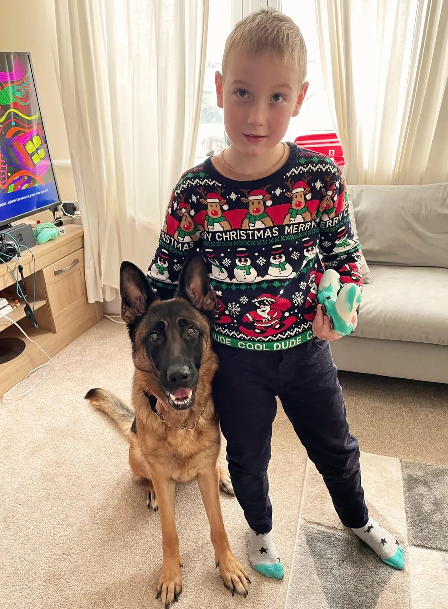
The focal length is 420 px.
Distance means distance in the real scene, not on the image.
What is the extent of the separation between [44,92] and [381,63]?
217 centimetres

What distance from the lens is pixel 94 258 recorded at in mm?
2870

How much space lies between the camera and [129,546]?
1.49 metres

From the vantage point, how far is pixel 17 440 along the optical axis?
2008 millimetres

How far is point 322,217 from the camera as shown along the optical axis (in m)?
1.08

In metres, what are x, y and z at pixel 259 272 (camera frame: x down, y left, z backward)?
(-0.08, -0.09, -1.05)

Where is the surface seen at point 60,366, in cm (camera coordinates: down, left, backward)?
(38, 101, -260)

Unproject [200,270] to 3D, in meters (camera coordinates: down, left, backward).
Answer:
(-0.09, 0.06, -1.08)

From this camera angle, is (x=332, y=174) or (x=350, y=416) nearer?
(x=332, y=174)

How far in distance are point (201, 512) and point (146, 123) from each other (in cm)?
216

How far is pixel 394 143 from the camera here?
2.54 metres

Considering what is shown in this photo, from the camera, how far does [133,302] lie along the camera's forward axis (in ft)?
3.73

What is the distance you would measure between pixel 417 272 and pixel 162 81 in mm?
1815

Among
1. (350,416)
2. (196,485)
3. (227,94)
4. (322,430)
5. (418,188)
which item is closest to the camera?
(227,94)

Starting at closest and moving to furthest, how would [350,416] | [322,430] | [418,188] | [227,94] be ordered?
[227,94], [322,430], [350,416], [418,188]

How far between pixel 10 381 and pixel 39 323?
459mm

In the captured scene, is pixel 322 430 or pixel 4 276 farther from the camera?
pixel 4 276

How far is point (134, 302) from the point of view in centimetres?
114

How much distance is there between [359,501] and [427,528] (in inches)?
15.4

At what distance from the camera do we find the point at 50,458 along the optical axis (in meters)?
1.90

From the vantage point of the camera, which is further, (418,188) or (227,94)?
(418,188)

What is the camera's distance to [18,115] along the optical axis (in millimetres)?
2363

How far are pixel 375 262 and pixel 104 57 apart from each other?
2.03 metres
